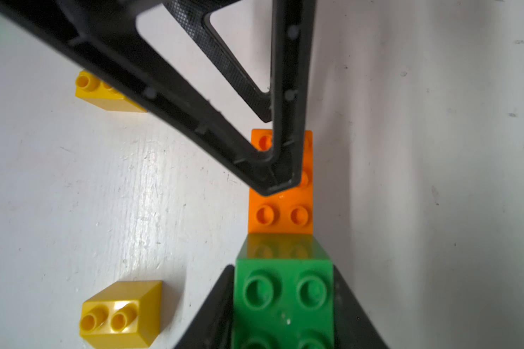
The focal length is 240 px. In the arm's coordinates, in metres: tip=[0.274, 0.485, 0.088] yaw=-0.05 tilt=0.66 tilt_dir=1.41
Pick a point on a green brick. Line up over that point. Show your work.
Green brick: at (282, 323)
Where the gripper would land: (278, 276)
Offset right in the image ≈ -0.001 m
Offset up in the image ≈ -0.005 m
Image right, in the arm's axes = (cos(yaw), sin(yaw)) = (cos(-0.05), sin(-0.05)) = (0.999, -0.050)
Image up, in the arm's axes = (-sin(yaw), cos(yaw)) = (0.050, 0.999)
Move = offset right · image right + offset up · image up = -0.001 · (0.999, -0.050) + (-0.005) · (0.050, 0.999) = (-0.001, -0.005) m
Target = tip + move = (0.274, 0.485) + (-0.001, -0.005) = (0.273, 0.480) m
Length of the move = √((-0.001)² + (-0.005)²) = 0.005 m
Lined up already (within 0.02 m)? 0.005 < 0.02, so yes
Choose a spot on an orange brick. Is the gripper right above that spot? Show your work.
Orange brick: at (280, 213)
Where the gripper would land: (278, 276)
Offset right in the image ≈ 0.002 m
Offset up in the image ≈ 0.022 m
Image right, in the arm's axes = (cos(yaw), sin(yaw)) = (cos(-0.05), sin(-0.05)) = (0.999, -0.050)
Image up, in the arm's axes = (-sin(yaw), cos(yaw)) = (0.050, 0.999)
Move = offset right · image right + offset up · image up = 0.002 · (0.999, -0.050) + 0.022 · (0.050, 0.999) = (0.003, 0.022) m
Target = tip + move = (0.274, 0.485) + (0.003, 0.022) = (0.277, 0.507) m
Length of the move = √(0.003² + 0.022²) = 0.022 m
Lined up (within 0.02 m)? 0.022 ≥ 0.02, so no
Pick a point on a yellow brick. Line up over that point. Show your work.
Yellow brick: at (120, 314)
Where the gripper would land: (278, 276)
Offset right in the image ≈ -0.084 m
Offset up in the image ≈ -0.032 m
Image right, in the arm's axes = (cos(yaw), sin(yaw)) = (cos(-0.05), sin(-0.05)) = (0.999, -0.050)
Image up, in the arm's axes = (-sin(yaw), cos(yaw)) = (0.050, 0.999)
Move = offset right · image right + offset up · image up = -0.084 · (0.999, -0.050) + (-0.032) · (0.050, 0.999) = (-0.086, -0.028) m
Target = tip + move = (0.274, 0.485) + (-0.086, -0.028) = (0.188, 0.457) m
Length of the move = √((-0.086)² + (-0.028)²) = 0.090 m
Lined up already (within 0.02 m)? 0.090 ≥ 0.02, so no
